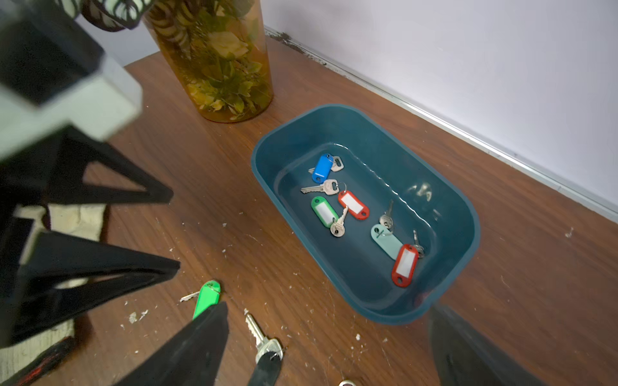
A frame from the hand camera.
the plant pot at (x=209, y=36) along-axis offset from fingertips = 283 millimeters.
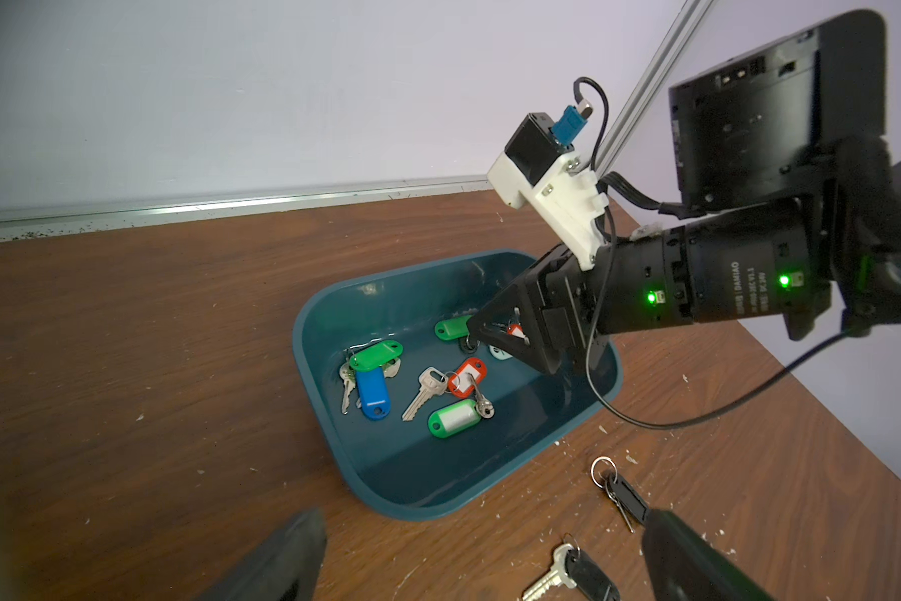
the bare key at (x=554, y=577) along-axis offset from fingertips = 79 millimeters.
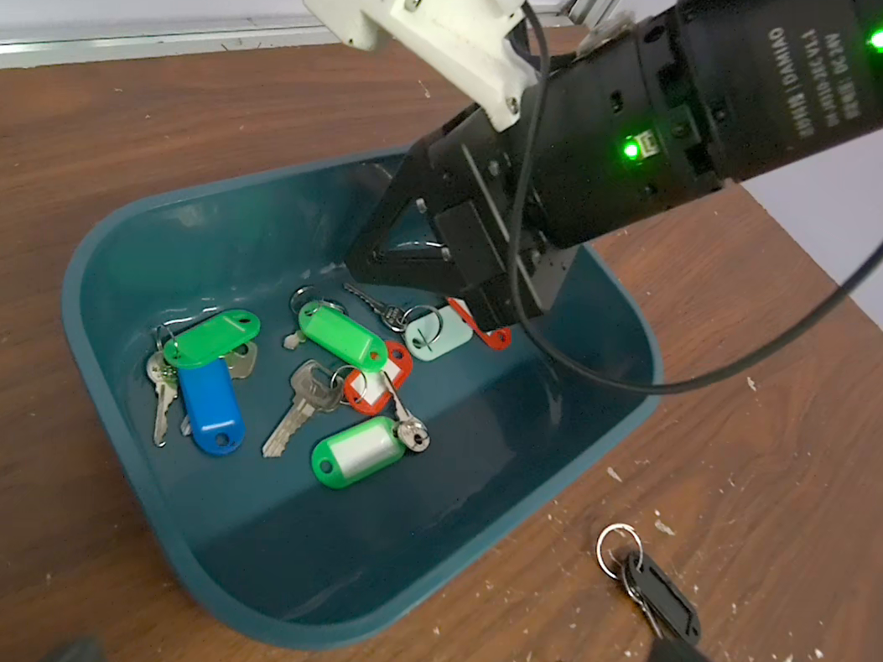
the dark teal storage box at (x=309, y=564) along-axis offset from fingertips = 106 millimeters.
